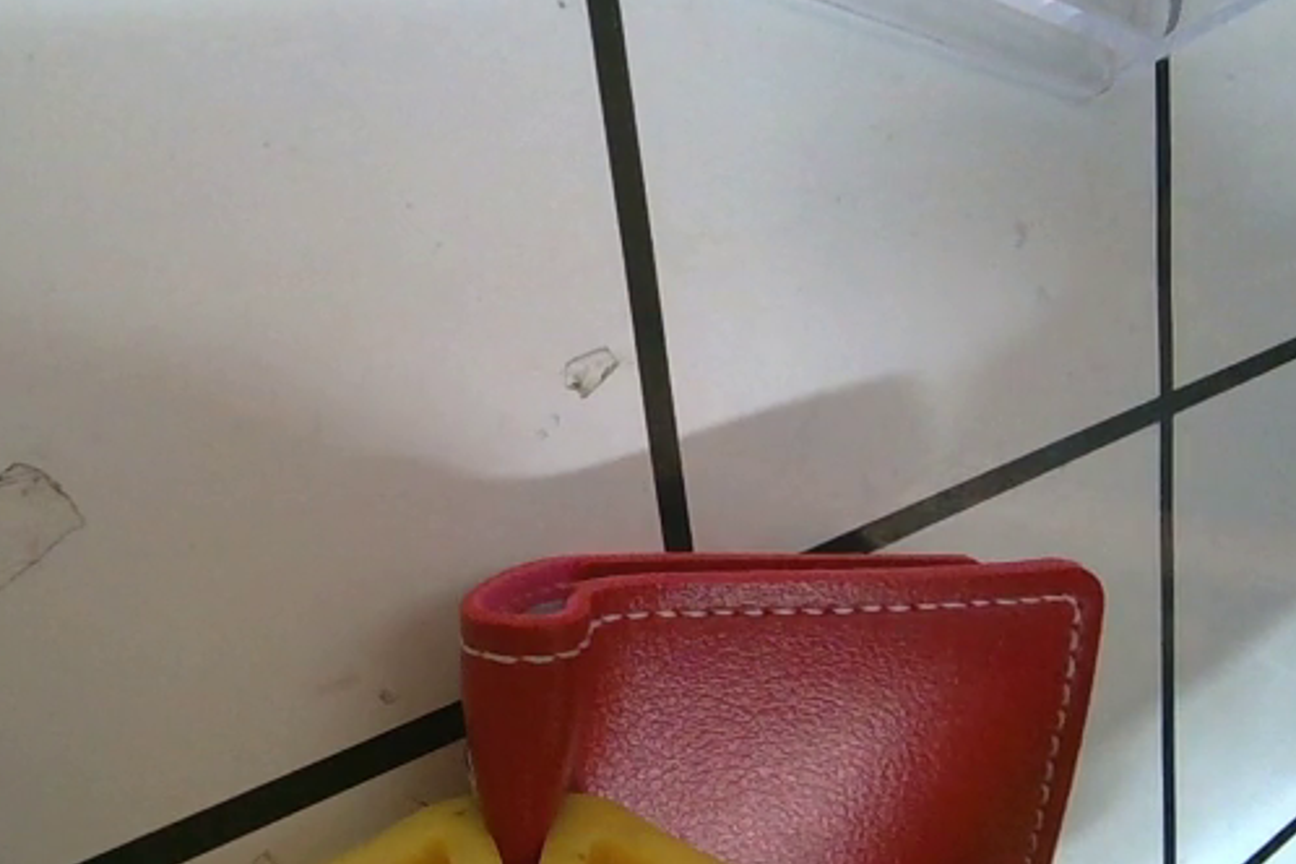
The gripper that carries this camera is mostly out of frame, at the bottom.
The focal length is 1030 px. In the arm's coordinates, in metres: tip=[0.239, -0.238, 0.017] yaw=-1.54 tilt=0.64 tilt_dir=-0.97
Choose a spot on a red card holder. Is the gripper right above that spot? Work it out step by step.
Red card holder: at (854, 727)
Where the gripper would land: (452, 815)
Offset right in the image ≈ 0.035 m
Offset up in the image ≈ 0.008 m
Image right, in the arm's axes = (cos(yaw), sin(yaw)) = (cos(-1.54), sin(-1.54)) = (0.031, -1.000)
Image up, in the arm's axes = (-sin(yaw), cos(yaw)) = (1.000, 0.031)
Move = offset right × image right + offset up × image up = 0.035 × (0.031, -1.000) + 0.008 × (1.000, 0.031) = (0.009, -0.035) m
Target = tip + move = (0.239, -0.238) + (0.009, -0.035) = (0.248, -0.273) m
Distance to move = √(0.009² + (-0.035)²) = 0.036 m
Lined up (within 0.02 m)? 0.036 ≥ 0.02, so no
